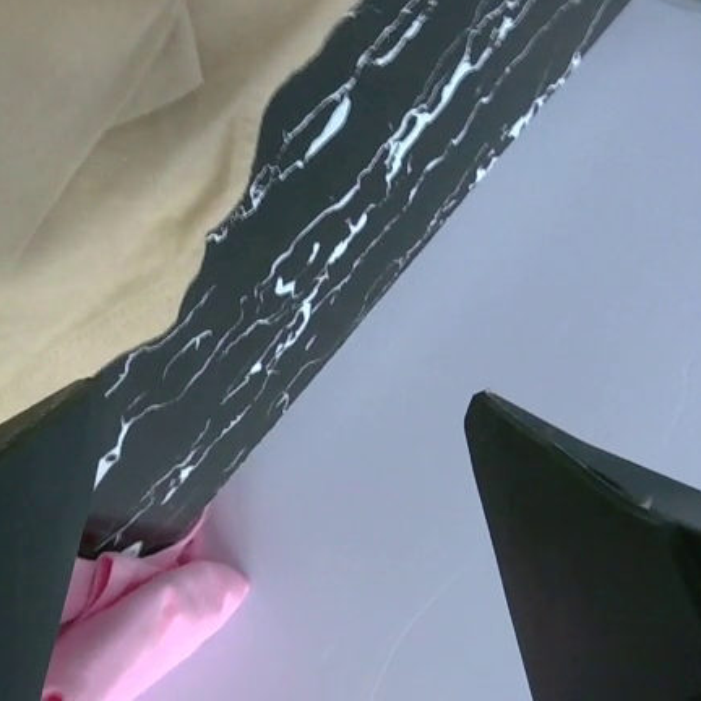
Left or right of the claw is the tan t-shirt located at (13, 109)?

My answer: left.

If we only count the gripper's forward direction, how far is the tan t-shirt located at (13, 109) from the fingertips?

It's 5.0 cm.

